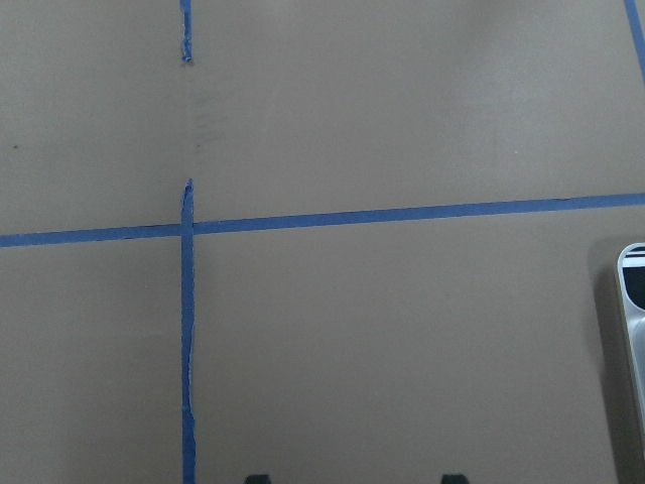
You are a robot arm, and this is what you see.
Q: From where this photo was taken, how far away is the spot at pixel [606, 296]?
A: 36.5 centimeters.
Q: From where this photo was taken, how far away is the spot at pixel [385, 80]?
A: 40.5 centimeters.
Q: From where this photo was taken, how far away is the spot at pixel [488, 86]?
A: 40.3 centimeters.
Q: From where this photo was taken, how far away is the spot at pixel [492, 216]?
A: 37.9 centimeters.
